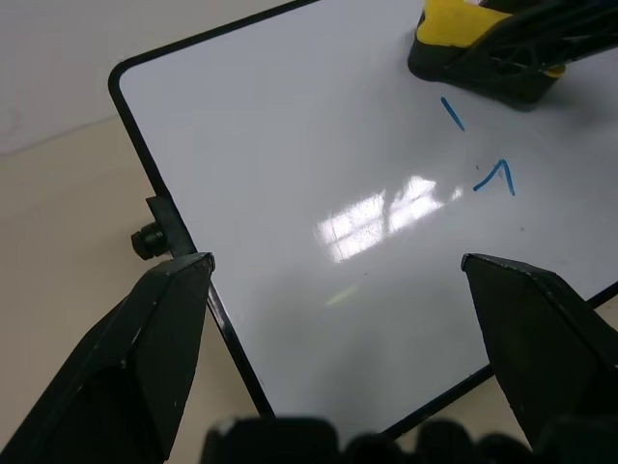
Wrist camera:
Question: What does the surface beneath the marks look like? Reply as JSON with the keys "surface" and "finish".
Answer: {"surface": "white board", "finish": "glossy"}

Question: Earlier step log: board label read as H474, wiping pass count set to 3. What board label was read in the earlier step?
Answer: The board label was read as H474.

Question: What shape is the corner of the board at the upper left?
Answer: Rounded

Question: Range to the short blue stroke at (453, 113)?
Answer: 0.181 meters

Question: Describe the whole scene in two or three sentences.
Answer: A white, glossy board with a dark rim lies tilted across the view, with a few blue marks on it and a bright reflection near its middle. A yellow and black object is near the top of the board, with a dark arm-like part reaching to it from the right. Dark gripper fingers come in from the lower left and right.

